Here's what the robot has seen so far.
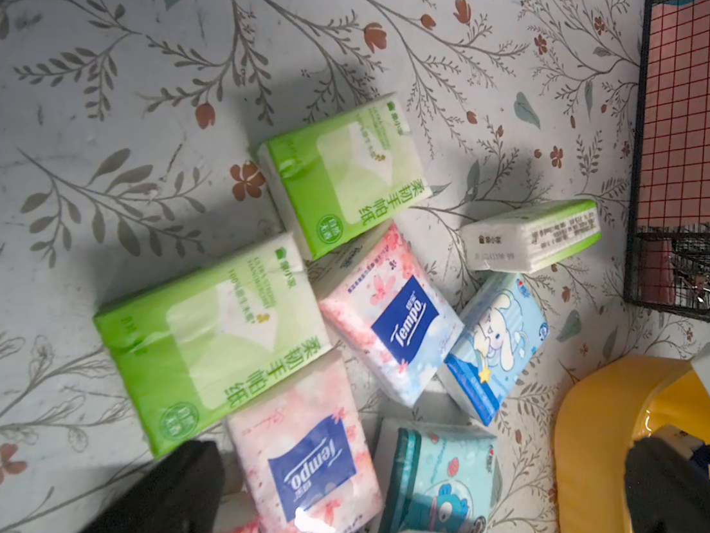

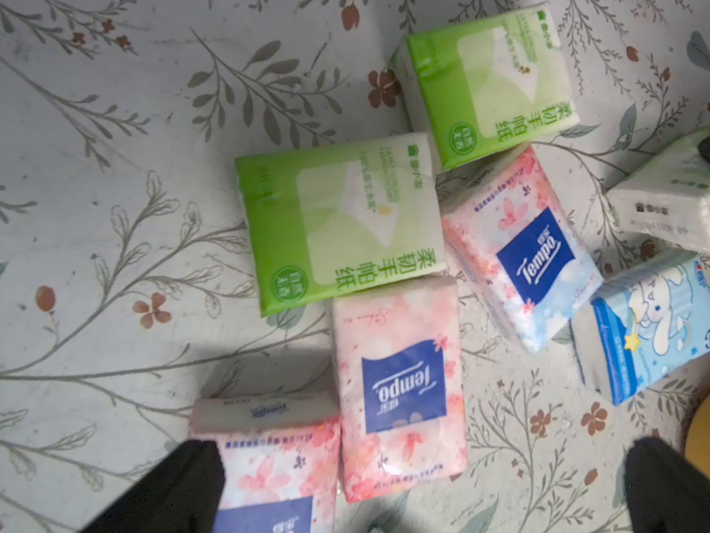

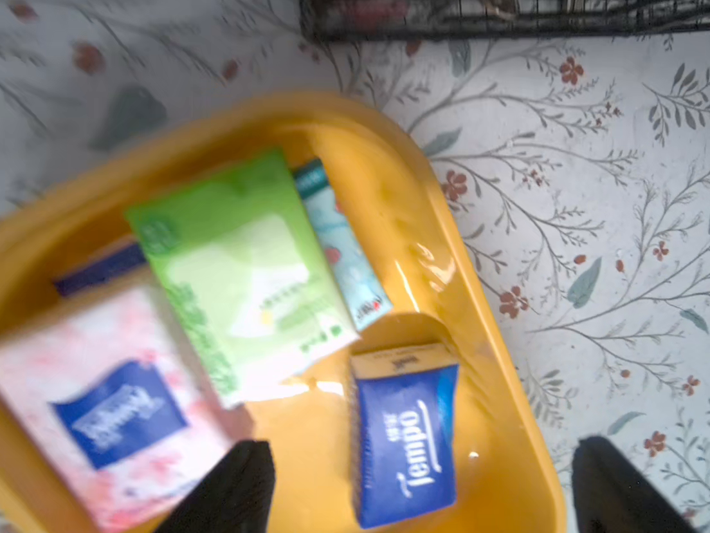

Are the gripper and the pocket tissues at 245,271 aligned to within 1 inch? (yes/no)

no

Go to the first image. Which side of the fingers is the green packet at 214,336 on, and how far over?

Maybe 2.9 inches to the left.

